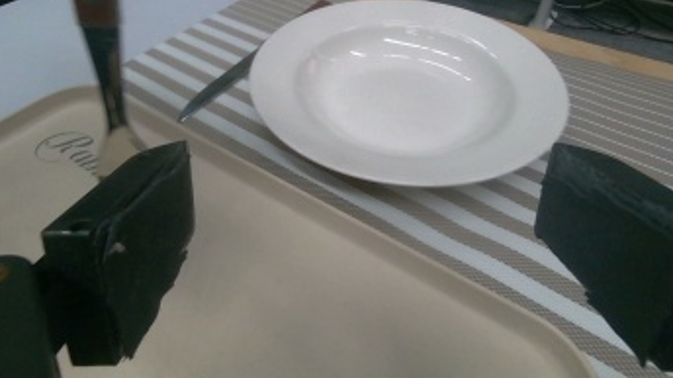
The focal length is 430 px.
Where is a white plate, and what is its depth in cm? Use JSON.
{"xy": [407, 93], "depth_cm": 32.2}
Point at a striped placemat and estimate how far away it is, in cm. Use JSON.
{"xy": [660, 124], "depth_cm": 30.5}
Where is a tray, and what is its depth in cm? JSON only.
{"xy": [304, 298], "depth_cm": 21.1}
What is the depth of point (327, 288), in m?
0.214
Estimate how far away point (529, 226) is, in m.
0.242
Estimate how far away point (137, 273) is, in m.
0.069
